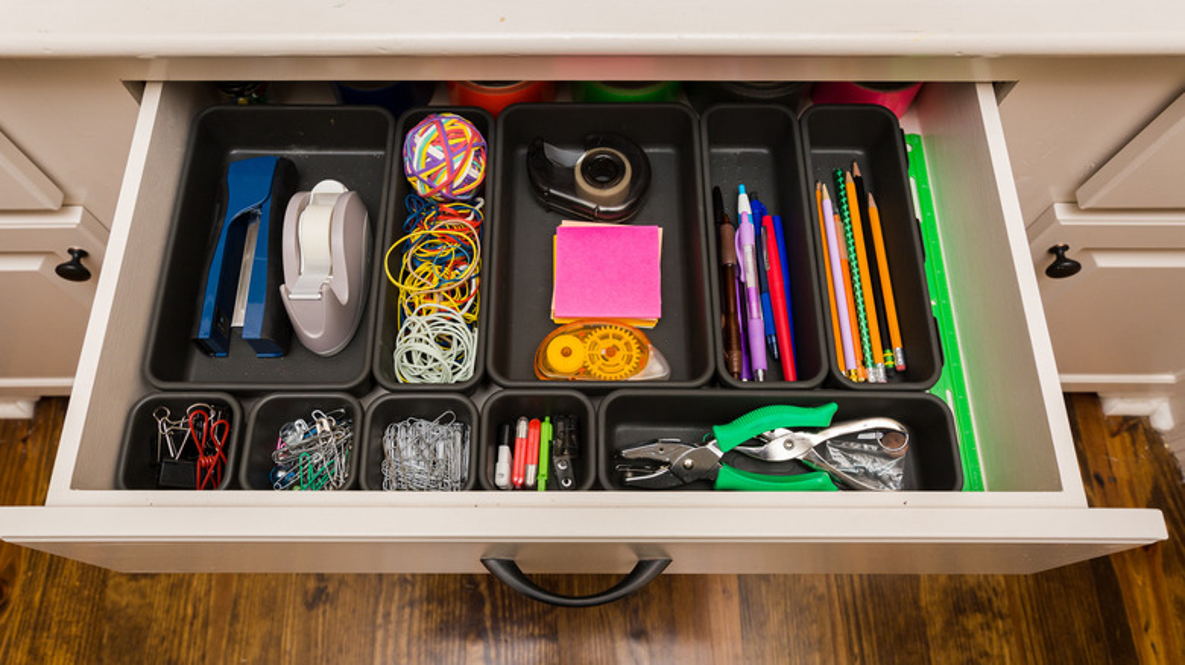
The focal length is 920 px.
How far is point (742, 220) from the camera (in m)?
0.671
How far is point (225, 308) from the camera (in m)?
0.639
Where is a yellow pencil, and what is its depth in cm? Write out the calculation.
Pixel: (865, 283)
Edges: (848, 173), (880, 381)
Apparent size = √((880 - 848)² + (381 - 173)²) = 210 px
Physical size ≈ 14.7 cm
Depth = focal length · physical size / apparent size = 920 · 14.7 / 210 = 64.4 cm
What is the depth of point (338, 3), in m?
0.554
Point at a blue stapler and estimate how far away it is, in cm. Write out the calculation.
Pixel: (259, 271)
Edges: (224, 356), (262, 157)
Apparent size = √((262 - 224)² + (356 - 157)²) = 203 px
Physical size ≈ 14.0 cm
Depth = focal length · physical size / apparent size = 920 · 14.0 / 203 = 63.4 cm
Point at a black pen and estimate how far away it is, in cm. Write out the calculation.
Pixel: (728, 286)
Edges: (717, 187), (737, 378)
Apparent size = √((737 - 717)² + (378 - 187)²) = 192 px
Physical size ≈ 13.6 cm
Depth = focal length · physical size / apparent size = 920 · 13.6 / 192 = 65.2 cm
